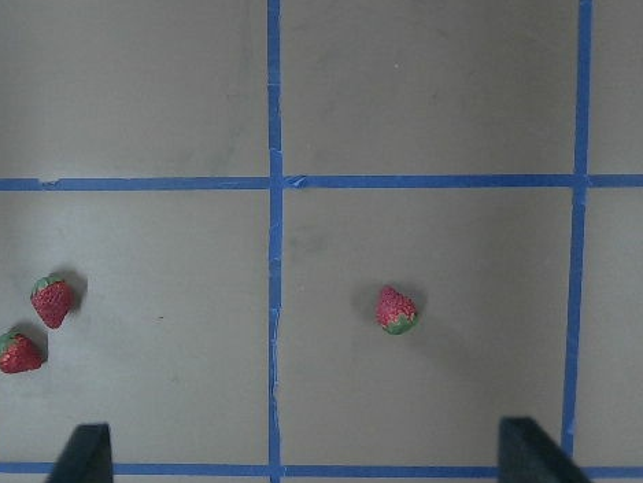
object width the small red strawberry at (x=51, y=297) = 2.9cm
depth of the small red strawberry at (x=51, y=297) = 48.8cm
